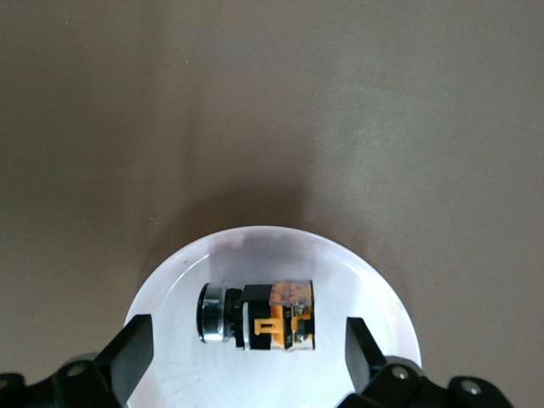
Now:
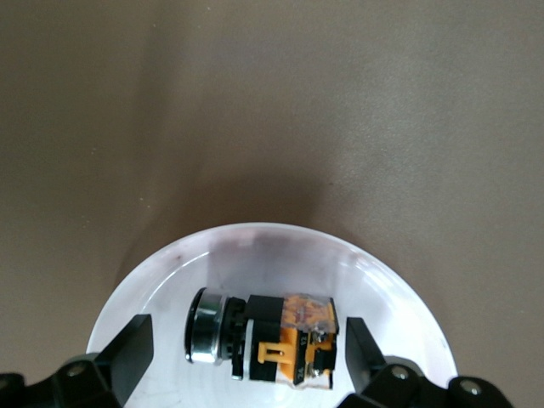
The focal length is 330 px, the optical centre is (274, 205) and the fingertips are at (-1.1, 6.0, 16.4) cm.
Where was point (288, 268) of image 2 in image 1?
[275, 260]
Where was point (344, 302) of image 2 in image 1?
[321, 282]
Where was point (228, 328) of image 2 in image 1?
[229, 311]
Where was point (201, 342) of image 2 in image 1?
[210, 325]
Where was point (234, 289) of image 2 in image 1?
[232, 281]
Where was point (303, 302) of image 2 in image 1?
[288, 286]
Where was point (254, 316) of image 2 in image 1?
[248, 300]
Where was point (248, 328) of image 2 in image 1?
[244, 309]
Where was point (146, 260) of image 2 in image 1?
[160, 266]
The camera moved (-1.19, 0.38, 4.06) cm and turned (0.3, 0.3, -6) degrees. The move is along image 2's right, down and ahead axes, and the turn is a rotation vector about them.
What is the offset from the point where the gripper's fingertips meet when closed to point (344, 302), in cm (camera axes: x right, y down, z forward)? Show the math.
Match in image 1: (321, 282)
Lens distortion: small
Corrected for the turn = (321, 282) rotated by (-0.3, -0.3, 6) degrees = (311, 288)
Parallax in x = 311 - 344 = -33 px
Pixels from centre = 311 - 274 = 37 px
Depth = (focal length · move right - pixels from centre · move ahead) / parallax = (330 · (-1.19) - 37 · 4.06) / (-33) = (-392.7 - 150.22) / (-33) = -542.92 / (-33) = 16.5 cm
Right of the camera = (x - centre x) · depth / focal length = (344 - 274) · 16.5 / 330 = 3.5 cm
Down from the camera = (y - centre y) · depth / focal length = (302 - 205) · 16.5 / 330 = 4.8 cm
Offset = (right, down, depth) - fingertips = (3.5, 4.8, 16.5) - (-1.1, 6.0, 16.4) = (4.6, -1.2, 0.1) cm
Between the fingers? maybe
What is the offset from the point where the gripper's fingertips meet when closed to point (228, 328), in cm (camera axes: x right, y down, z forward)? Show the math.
Match in image 1: (229, 311)
Lens distortion: small
Corrected for the turn = (229, 311) rotated by (-0.3, -0.3, 6) degrees = (216, 308)
Parallax in y = 308 - 328 = -20 px
Pixels from centre = 308 - 205 = 103 px
Depth = (focal length · move down - pixels from centre · move ahead) / parallax = (330 · 0.38 - 103 · 4.06) / (-20) = (125.4 - 418.18) / (-20) = -292.78 / (-20) = 14.6 cm
Right of the camera = (x - centre x) · depth / focal length = (228 - 274) · 14.6 / 330 = -2.0 cm
Down from the camera = (y - centre y) · depth / focal length = (328 - 205) · 14.6 / 330 = 5.4 cm
Offset = (right, down, depth) - fingertips = (-2.0, 5.4, 14.6) - (-1.1, 6.0, 16.4) = (-0.9, -0.6, -1.8) cm
Between the fingers? yes
